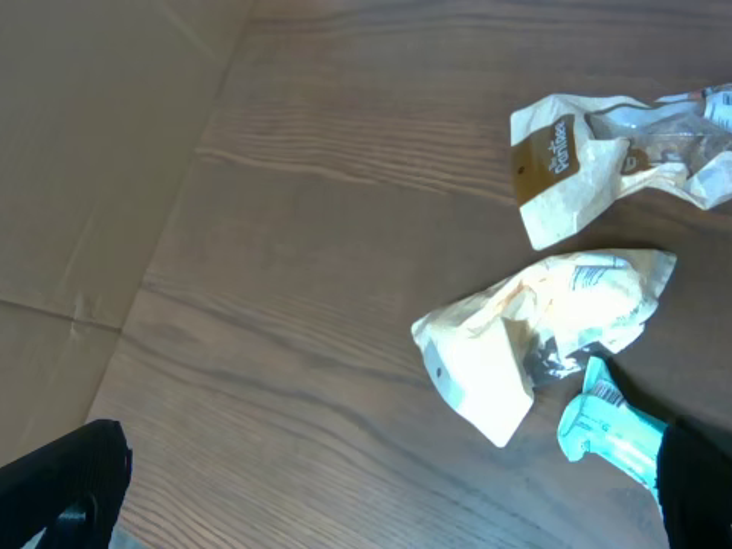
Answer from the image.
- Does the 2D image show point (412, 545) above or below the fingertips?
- below
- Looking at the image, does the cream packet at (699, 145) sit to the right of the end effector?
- yes
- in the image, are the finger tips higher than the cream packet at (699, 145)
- no
